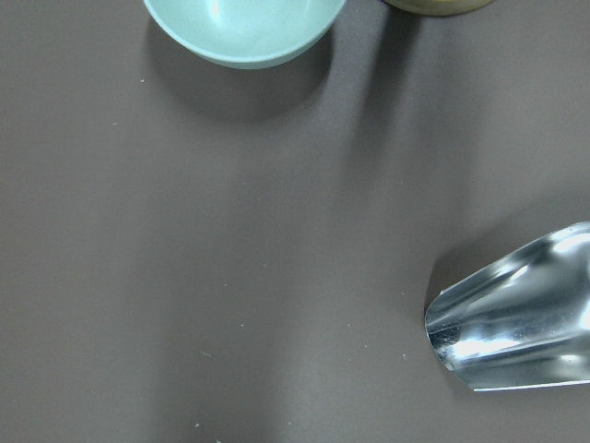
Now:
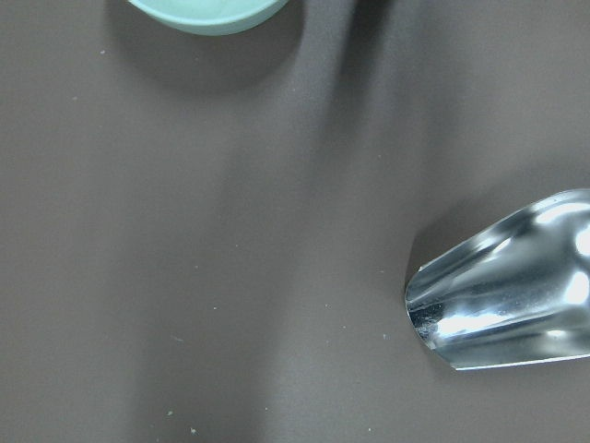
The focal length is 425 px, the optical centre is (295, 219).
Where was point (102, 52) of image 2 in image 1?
[141, 80]
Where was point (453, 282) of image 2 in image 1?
[470, 307]
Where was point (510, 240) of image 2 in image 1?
[527, 267]
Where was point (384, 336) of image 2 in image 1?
[404, 356]
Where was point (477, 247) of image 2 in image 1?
[496, 273]
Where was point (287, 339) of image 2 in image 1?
[310, 356]
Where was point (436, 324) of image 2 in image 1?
[453, 346]
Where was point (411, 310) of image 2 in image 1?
[431, 332]
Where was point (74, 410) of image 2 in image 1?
[106, 419]
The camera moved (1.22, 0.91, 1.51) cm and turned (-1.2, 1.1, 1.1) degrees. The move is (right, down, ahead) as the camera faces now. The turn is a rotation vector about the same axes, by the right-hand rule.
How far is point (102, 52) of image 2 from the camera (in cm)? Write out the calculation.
In image 1: (141, 80)
Lens distortion: small
Without the rotation = (141, 80) rotated by (1.2, -1.1, -1.1) degrees = (128, 72)
Parallax in x = 128 - 102 = 26 px
Pixels from centre = 128 - 295 = -167 px
Depth = (focal length * move right - pixels from centre * move ahead) / parallax = (425 * 1.22 - (-167) * 1.51) / 26 = (518.5 - (-252.17)) / 26 = 770.67 / 26 = 29.6 cm
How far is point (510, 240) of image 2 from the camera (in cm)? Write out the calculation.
In image 1: (527, 267)
Lens distortion: small
Without the rotation = (527, 267) rotated by (1.2, -1.1, -1.1) degrees = (517, 253)
Parallax in y = 253 - 240 = 13 px
Pixels from centre = 253 - 219 = 34 px
Depth = (focal length * move down - pixels from centre * move ahead) / parallax = (425 * 0.91 - 34 * 1.51) / 13 = (386.75 - 51.34) / 13 = 335.41 / 13 = 25.8 cm
